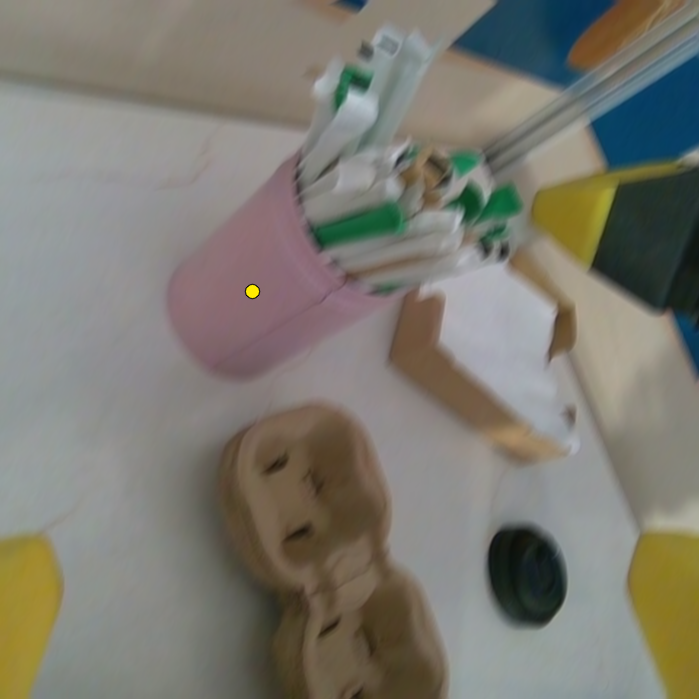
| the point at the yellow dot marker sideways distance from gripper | Left: 5.0 centimeters. |
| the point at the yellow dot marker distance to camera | 33.7 centimeters. |
